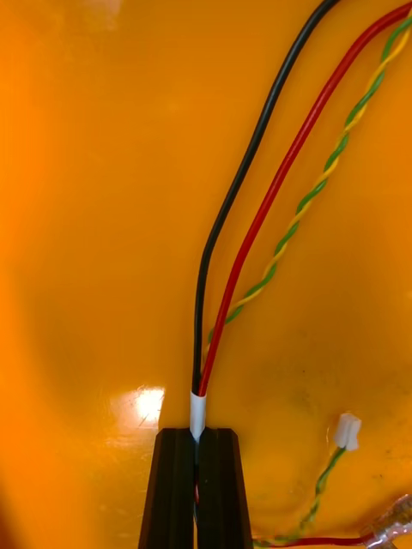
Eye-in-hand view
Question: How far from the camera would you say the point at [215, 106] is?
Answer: I'd say 6.9 centimeters.

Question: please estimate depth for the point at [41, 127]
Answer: Depth: 7.2 centimeters.

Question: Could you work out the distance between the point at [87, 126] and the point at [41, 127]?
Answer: Roughly 1.0 centimeters.

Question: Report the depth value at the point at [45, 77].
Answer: The depth is 6.9 centimeters.

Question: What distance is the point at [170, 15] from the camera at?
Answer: It's roughly 6.4 centimeters from the lens.

